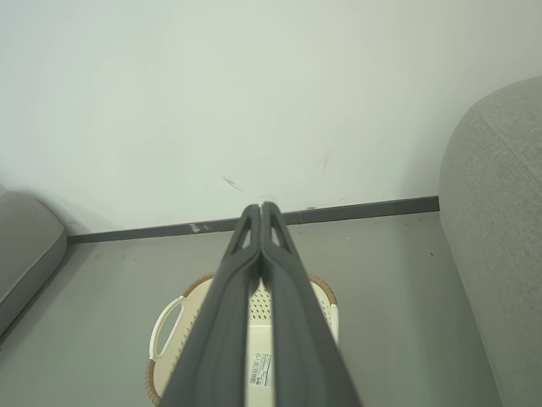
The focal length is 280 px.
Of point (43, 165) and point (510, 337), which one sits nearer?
point (510, 337)

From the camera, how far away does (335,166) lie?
641mm

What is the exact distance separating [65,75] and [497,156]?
821 mm

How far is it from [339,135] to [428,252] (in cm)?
30.9

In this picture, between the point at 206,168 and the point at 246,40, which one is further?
the point at 206,168

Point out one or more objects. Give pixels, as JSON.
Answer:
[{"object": "basket", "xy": [179, 316]}]

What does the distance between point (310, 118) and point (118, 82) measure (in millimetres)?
436

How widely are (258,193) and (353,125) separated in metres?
0.289

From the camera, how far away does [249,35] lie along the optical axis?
48.9 centimetres

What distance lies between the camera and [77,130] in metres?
0.709

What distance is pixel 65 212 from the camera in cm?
97.9

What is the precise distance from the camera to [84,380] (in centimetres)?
60.2

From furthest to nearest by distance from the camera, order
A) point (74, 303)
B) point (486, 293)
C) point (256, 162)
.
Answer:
point (74, 303)
point (256, 162)
point (486, 293)

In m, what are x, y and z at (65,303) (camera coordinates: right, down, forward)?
(-0.660, 0.322, 0.829)

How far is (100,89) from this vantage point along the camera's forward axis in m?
0.610

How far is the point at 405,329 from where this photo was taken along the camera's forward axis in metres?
0.508

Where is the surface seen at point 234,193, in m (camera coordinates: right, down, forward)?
(-0.100, -0.027, 0.755)

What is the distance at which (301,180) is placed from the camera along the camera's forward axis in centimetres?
68.5
